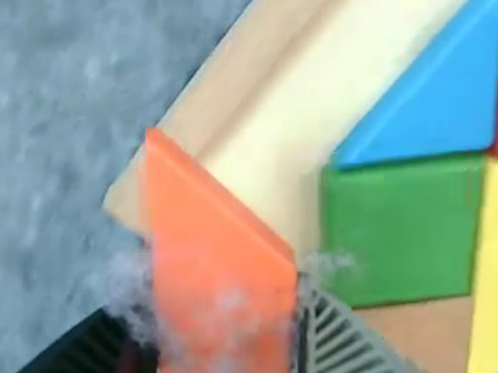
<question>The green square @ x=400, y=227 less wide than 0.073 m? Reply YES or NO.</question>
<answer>YES</answer>
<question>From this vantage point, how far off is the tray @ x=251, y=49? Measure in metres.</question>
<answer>about 0.122 m</answer>
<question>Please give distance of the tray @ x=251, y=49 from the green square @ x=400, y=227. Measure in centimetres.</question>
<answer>about 5.3 cm</answer>
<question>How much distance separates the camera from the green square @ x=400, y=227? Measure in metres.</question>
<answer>about 0.139 m</answer>
